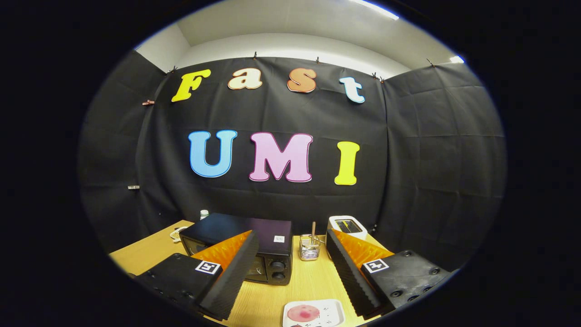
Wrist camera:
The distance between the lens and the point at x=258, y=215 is 0.83 m.
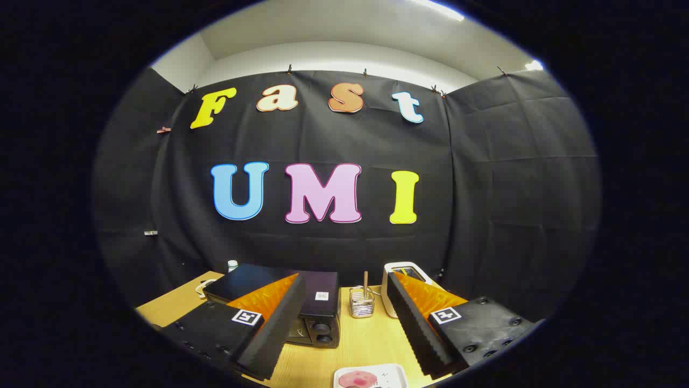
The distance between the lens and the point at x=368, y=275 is 0.84 m.
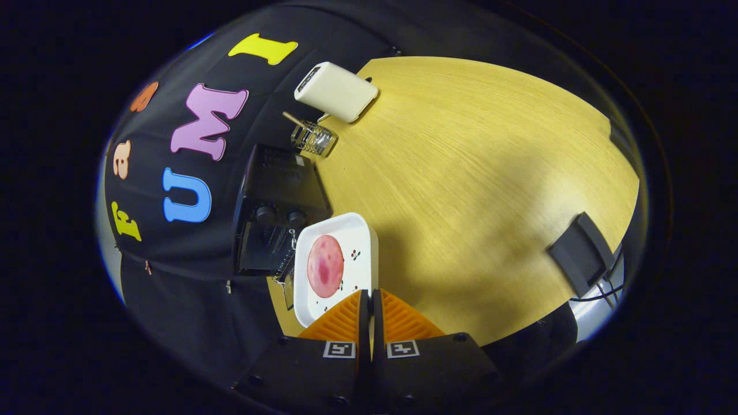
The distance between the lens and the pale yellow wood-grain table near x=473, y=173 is 0.20 m.
